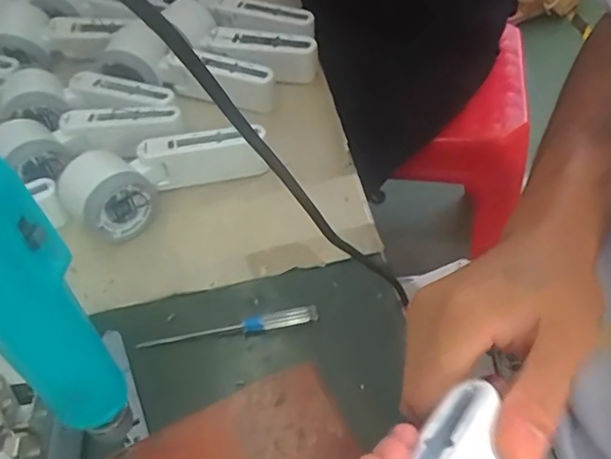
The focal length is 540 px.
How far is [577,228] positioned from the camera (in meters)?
0.297

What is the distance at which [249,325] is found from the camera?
1.239ft

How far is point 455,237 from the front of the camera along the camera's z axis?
124.2 centimetres

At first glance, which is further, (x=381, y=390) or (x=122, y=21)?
(x=122, y=21)

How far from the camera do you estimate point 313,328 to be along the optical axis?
1.225 ft

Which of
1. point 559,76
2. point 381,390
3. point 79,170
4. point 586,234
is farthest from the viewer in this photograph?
point 559,76

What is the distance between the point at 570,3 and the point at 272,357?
1802mm

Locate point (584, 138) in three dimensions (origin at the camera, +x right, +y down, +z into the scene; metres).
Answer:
(0.178, -0.058, 0.347)

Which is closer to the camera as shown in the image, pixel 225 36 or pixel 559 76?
pixel 225 36

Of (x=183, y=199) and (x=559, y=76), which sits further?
(x=559, y=76)

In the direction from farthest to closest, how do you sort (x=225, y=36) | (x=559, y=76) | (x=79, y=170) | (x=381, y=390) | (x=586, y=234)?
1. (x=559, y=76)
2. (x=225, y=36)
3. (x=79, y=170)
4. (x=381, y=390)
5. (x=586, y=234)

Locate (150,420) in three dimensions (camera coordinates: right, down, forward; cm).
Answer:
(-10.0, 12.3, 34.9)

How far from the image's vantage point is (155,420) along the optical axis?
0.349 metres

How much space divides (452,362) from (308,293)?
0.546 feet

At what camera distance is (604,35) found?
1.355ft

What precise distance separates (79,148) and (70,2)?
8.39 inches

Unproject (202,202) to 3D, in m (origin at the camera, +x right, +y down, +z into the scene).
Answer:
(-0.088, -0.023, 0.460)

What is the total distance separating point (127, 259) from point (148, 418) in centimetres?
13.1

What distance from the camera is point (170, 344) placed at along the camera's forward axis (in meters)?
0.379

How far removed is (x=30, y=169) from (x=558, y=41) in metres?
1.760

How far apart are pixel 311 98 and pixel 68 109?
0.224 metres

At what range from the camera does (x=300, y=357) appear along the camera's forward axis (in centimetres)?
36.5

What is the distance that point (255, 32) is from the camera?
1.734 feet
